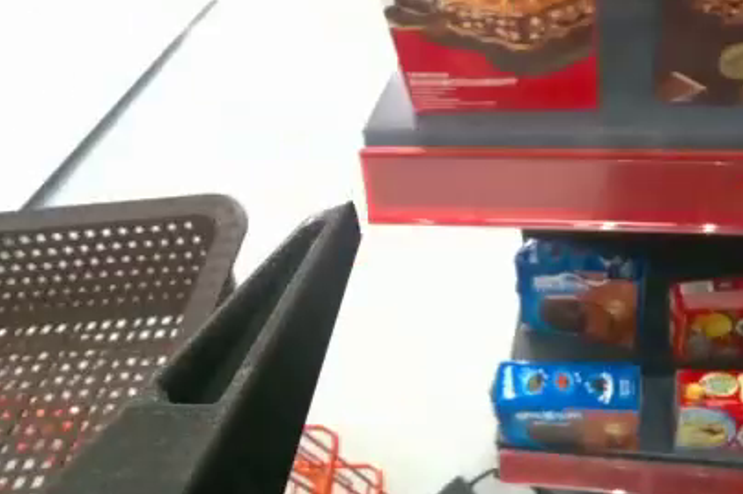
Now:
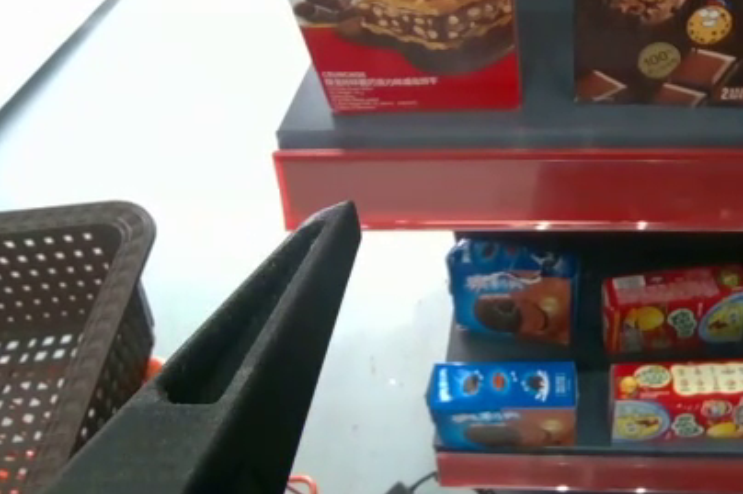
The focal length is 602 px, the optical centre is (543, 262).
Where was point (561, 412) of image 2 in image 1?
[625, 415]
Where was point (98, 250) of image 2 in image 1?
[197, 239]
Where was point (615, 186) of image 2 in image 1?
[691, 188]
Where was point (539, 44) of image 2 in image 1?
[617, 46]
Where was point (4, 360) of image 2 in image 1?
[114, 337]
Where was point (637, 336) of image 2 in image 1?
[704, 343]
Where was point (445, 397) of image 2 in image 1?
[510, 395]
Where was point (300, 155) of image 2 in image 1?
[384, 152]
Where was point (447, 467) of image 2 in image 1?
[508, 464]
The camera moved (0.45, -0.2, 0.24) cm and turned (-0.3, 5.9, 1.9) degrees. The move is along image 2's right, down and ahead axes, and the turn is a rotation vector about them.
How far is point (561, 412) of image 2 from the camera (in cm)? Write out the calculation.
Match in image 1: (625, 415)
Lens distortion: small
Corrected for the turn = (625, 415) rotated by (0.3, -5.9, -1.9) degrees = (567, 409)
Disparity in x = 567 - 561 = 6 px, too small to triangulate
Depth: about 51.4 cm
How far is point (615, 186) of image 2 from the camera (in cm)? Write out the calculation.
Match in image 1: (691, 188)
Lens distortion: small
Corrected for the turn = (691, 188) rotated by (0.3, -5.9, -1.9) degrees = (624, 183)
Disparity in x = 624 - 615 = 9 px, too small to triangulate
Depth: about 27.4 cm
